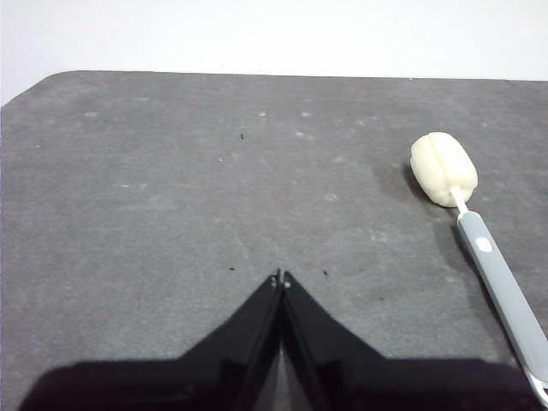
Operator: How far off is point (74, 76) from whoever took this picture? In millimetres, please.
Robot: 660mm
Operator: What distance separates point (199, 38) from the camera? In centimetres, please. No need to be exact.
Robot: 67cm
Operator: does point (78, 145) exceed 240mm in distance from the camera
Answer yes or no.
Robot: yes
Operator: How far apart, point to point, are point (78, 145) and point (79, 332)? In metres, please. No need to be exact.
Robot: 0.28m
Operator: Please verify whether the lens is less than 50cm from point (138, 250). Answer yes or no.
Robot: yes
